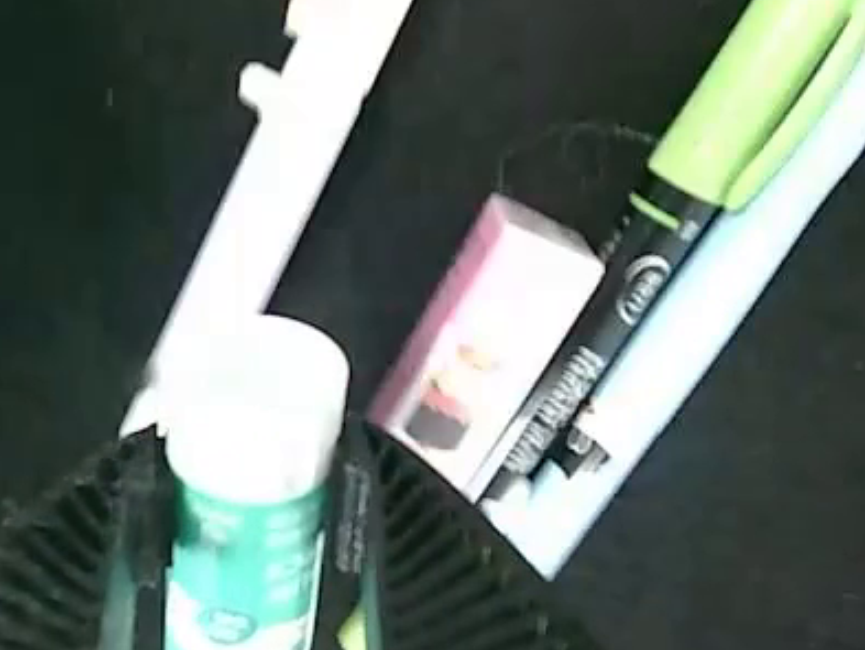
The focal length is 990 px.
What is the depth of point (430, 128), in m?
0.153
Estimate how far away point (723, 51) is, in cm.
14.2
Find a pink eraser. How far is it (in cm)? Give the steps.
Pixel: (480, 336)
Opposite edges: (428, 309), (539, 372)
Span in pixels = sqrt((539 - 428)**2 + (372 - 309)**2) = 128 px
Physical span ~ 2.0 cm
Distance from the camera = focal length * physical span / span in pixels = 990 * 2.0 / 128 = 15.5 cm
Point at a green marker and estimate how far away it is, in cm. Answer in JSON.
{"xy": [734, 117], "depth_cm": 14.2}
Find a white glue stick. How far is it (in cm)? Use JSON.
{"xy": [245, 620], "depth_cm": 12.9}
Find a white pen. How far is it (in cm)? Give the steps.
Pixel: (329, 95)
Opposite edges: (240, 85), (347, 136)
Span in pixels = sqrt((347 - 240)**2 + (136 - 85)**2) = 119 px
Physical span ~ 1.8 cm
Distance from the camera = focal length * physical span / span in pixels = 990 * 1.8 / 119 = 15.0 cm
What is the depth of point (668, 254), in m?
0.154
